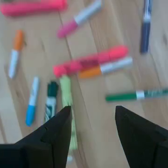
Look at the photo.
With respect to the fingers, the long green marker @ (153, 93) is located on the right.
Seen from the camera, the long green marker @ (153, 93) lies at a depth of 8.9 in.
